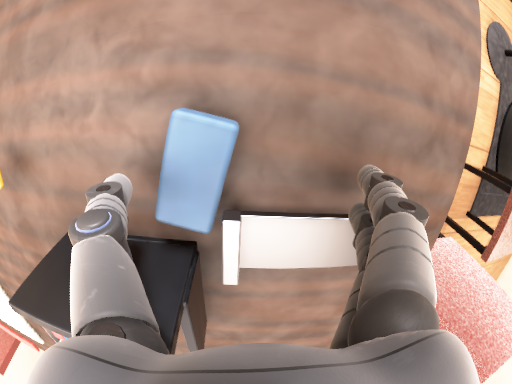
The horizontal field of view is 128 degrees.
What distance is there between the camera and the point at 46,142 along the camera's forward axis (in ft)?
0.512

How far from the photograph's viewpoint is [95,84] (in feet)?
0.466

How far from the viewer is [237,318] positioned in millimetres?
262

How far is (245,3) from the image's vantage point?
0.127 m

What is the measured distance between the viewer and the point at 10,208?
18.2 centimetres

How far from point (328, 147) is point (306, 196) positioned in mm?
46

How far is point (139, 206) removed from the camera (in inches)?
7.47

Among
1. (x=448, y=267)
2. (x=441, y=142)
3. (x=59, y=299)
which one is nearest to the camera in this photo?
(x=59, y=299)

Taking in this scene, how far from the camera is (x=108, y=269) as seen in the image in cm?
6.1

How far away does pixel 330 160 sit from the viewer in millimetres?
181

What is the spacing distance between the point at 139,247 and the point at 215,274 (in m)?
0.083

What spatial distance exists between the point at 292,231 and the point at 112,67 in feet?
0.676

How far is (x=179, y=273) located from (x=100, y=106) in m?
0.152

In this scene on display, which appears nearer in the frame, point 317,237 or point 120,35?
point 120,35

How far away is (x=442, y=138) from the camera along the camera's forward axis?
175mm

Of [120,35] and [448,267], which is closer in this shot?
[120,35]

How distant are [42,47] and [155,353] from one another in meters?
0.261

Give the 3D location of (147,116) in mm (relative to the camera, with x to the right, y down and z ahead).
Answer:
(-85, -59, 158)

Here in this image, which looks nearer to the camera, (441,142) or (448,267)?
(441,142)

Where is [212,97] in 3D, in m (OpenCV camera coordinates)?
(-0.032, -0.069, 0.156)

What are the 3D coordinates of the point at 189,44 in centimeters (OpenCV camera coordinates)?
(-4.8, -10.7, 13.8)

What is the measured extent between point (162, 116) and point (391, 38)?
199 millimetres

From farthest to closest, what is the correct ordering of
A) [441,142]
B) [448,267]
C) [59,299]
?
[448,267]
[441,142]
[59,299]
